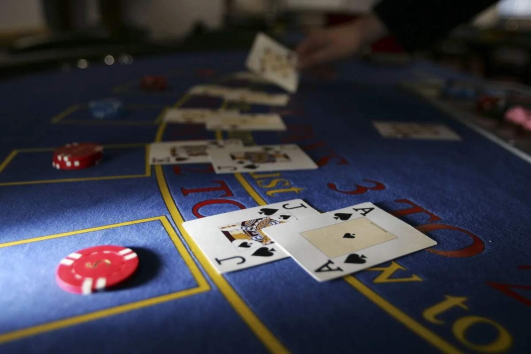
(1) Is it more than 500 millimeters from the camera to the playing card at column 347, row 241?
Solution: no
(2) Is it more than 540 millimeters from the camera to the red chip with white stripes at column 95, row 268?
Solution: no
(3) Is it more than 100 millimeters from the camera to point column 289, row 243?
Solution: yes
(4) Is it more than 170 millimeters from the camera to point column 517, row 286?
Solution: yes
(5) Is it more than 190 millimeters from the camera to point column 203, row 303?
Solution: yes
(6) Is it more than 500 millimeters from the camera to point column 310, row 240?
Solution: no
